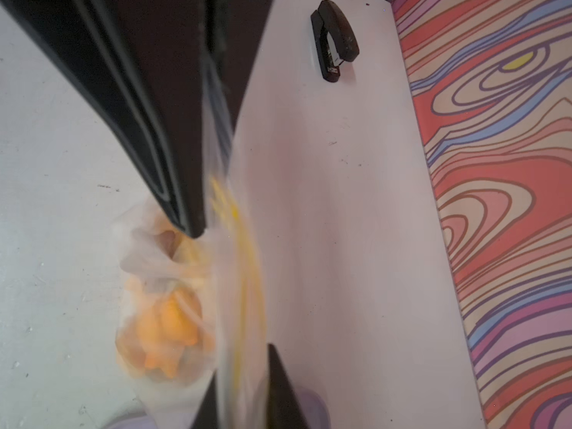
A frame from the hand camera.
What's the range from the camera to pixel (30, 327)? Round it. 16 cm
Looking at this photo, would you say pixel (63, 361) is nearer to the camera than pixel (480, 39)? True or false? true
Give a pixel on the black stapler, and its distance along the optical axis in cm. (335, 40), 37 cm
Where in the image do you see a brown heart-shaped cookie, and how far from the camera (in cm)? I'd need a view that shows the brown heart-shaped cookie, and this one doesn't.
